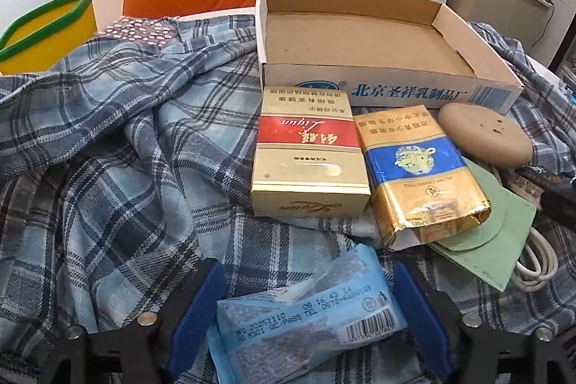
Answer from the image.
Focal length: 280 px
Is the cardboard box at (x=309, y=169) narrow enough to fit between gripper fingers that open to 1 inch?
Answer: nope
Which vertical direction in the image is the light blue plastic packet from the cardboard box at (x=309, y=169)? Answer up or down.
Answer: down
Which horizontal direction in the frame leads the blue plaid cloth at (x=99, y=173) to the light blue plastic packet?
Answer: right
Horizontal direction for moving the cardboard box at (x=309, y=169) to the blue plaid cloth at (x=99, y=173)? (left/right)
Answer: left
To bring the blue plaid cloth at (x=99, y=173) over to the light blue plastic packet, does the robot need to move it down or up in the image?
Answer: down
